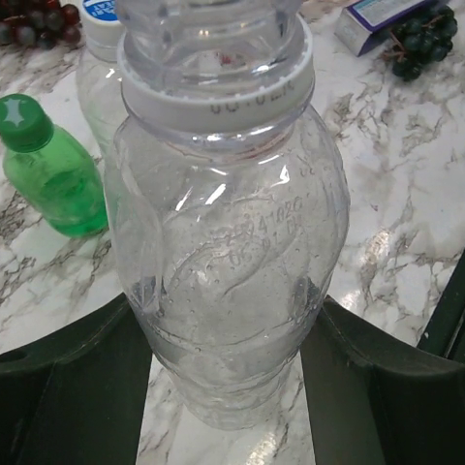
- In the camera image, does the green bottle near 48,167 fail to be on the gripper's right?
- yes
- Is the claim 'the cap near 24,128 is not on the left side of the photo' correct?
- no
